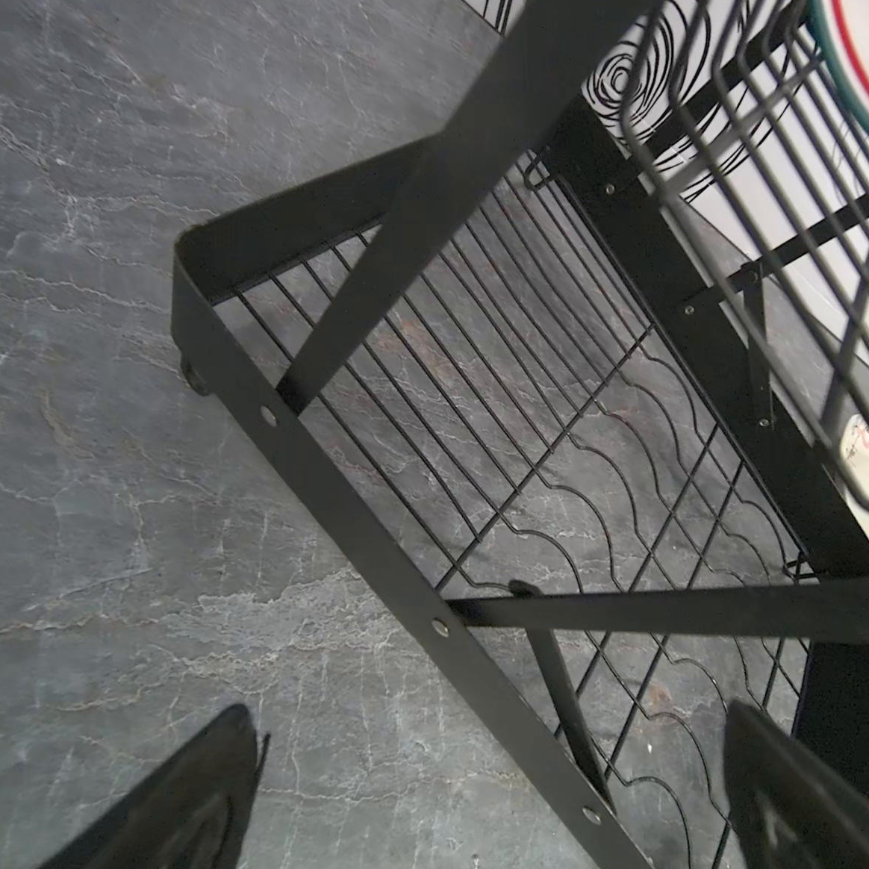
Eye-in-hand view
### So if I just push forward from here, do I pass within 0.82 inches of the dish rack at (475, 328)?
yes

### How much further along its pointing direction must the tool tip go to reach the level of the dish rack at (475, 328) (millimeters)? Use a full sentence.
The approach-axis offset between the TCP and the dish rack at (475, 328) is 244 millimeters.

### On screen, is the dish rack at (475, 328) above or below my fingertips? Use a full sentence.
The dish rack at (475, 328) appears above the fingertips in the photo.

